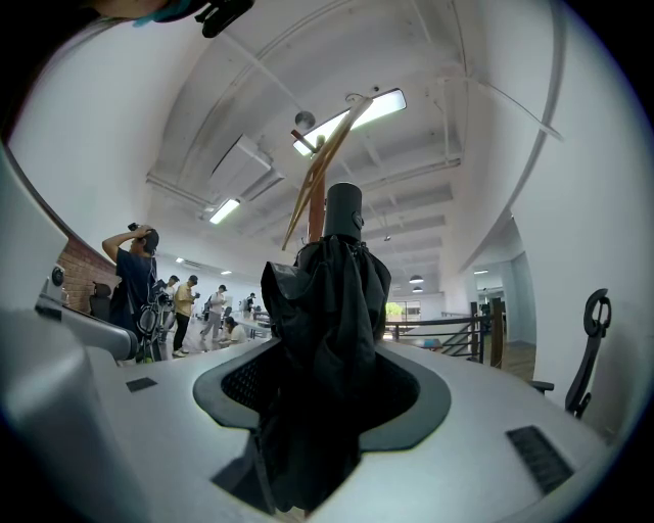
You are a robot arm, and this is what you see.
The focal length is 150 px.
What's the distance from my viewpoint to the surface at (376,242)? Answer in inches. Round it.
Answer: From the viewpoint of this photo, the surface at (376,242) is 173 inches away.
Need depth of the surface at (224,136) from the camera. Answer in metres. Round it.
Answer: The distance between the lens and the surface at (224,136) is 1.47 metres.
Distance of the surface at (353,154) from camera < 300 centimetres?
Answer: Yes
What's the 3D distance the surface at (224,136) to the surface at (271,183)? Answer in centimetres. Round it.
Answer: The surface at (271,183) lies at a distance from the surface at (224,136) of about 94 centimetres.
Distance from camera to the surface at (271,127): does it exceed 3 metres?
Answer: No
